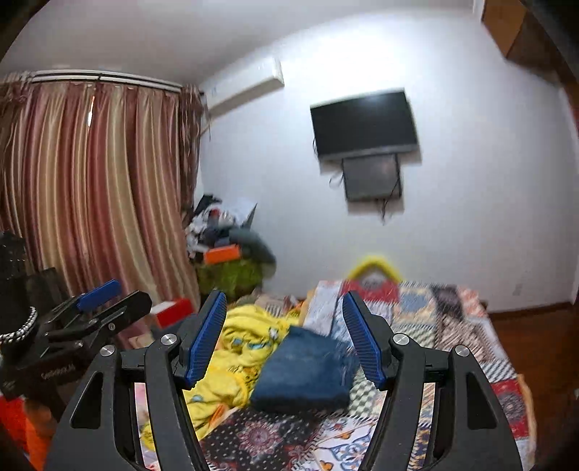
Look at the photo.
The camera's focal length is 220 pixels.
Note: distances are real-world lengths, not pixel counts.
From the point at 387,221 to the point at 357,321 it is 149 cm.
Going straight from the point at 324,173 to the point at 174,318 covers 137 cm.
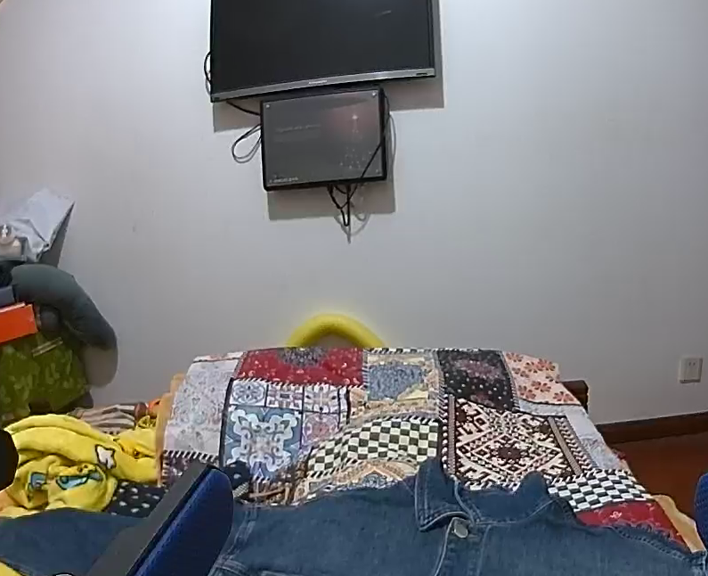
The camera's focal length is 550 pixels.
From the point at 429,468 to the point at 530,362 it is 54 cm.
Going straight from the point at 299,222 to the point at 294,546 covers 129 cm.
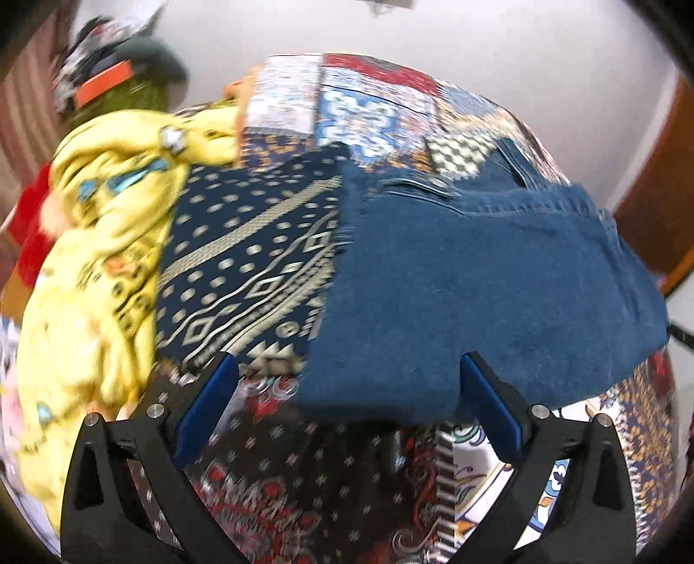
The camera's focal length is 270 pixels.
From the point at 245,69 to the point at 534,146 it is 124 cm.
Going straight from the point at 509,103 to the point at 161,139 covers 148 cm.
